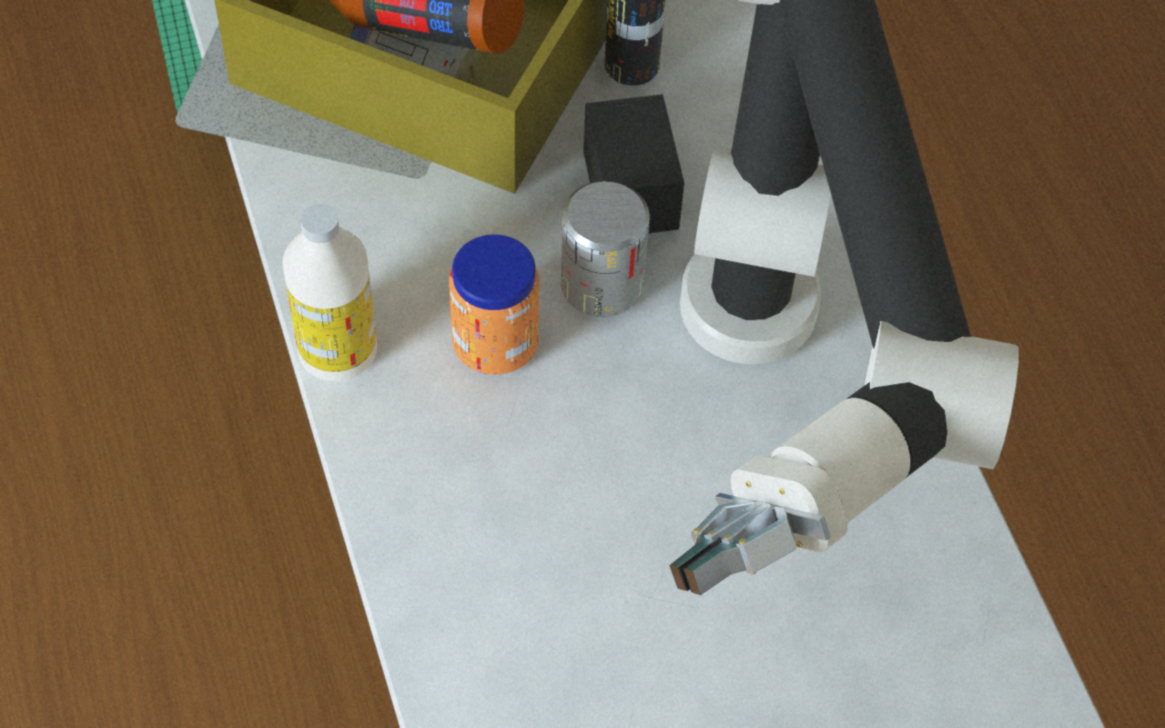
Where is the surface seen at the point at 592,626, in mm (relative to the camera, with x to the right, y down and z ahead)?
(8, 213, 1692)

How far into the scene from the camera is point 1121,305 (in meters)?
2.797

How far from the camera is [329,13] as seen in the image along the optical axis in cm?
202.4

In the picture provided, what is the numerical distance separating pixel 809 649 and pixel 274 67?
2.389ft

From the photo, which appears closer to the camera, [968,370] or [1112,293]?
[968,370]

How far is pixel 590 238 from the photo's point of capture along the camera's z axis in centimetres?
176.0

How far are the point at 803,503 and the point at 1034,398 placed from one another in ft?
4.506

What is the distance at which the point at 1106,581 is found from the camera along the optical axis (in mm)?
2579

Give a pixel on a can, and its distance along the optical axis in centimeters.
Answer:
[603, 247], 175.9 centimeters

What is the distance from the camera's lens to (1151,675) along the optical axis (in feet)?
8.249

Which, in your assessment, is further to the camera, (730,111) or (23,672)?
(23,672)

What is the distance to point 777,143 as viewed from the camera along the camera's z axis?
1667mm

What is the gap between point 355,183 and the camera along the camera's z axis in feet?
6.303

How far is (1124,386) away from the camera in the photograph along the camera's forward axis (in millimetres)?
2730

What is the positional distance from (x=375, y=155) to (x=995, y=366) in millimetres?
687

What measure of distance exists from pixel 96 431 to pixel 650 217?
3.463 ft

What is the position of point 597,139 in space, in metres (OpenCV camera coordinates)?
(0.013, -0.201, 1.863)

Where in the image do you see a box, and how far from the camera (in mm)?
(636, 154), 1855 mm

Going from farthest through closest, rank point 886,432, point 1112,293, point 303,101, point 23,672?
1. point 1112,293
2. point 23,672
3. point 303,101
4. point 886,432
